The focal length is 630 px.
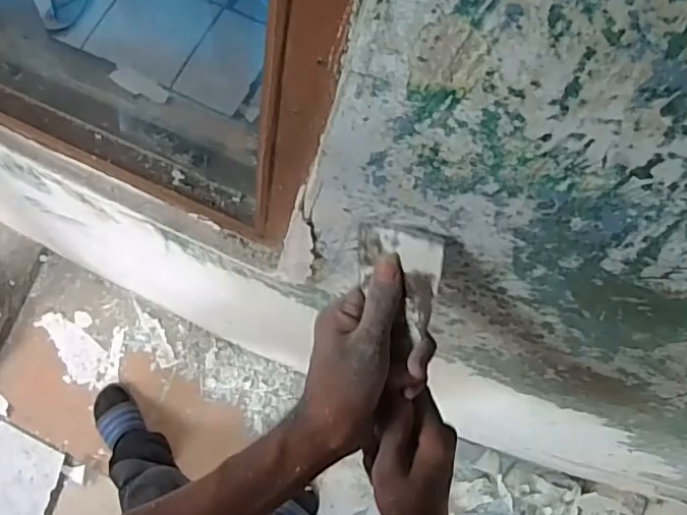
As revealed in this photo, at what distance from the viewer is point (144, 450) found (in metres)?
1.209

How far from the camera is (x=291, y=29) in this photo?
0.263m

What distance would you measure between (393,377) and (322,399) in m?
0.048

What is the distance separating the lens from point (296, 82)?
0.304 m

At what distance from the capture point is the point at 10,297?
1.341 metres

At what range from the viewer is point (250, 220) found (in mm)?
577

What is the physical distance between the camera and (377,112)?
0.267 metres

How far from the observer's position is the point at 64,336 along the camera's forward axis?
138.8cm

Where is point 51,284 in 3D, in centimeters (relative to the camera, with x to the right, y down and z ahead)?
(-70.2, 7.4, 139.6)

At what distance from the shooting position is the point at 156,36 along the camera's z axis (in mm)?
1628

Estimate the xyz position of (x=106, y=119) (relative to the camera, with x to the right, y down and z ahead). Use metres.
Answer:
(-0.234, -0.134, 0.575)

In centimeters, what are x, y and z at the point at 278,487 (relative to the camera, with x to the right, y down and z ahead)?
(-4.0, 14.5, 37.5)

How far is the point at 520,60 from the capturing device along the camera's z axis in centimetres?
19.8
